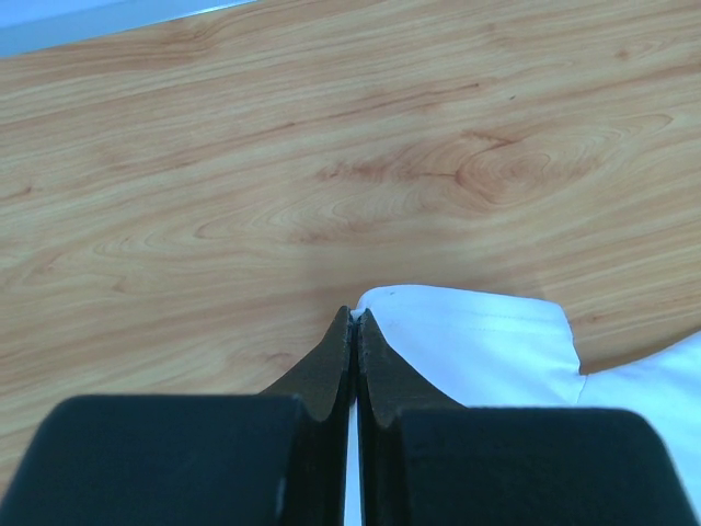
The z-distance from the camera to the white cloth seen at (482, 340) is twenty-six centimetres.
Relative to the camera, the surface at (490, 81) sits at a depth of twenty-eight centimetres.
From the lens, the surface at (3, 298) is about twenty-six centimetres away.
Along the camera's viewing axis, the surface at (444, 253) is twenty-six centimetres out.
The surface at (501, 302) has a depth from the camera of twenty-six centimetres.
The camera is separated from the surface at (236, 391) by twenty-five centimetres.
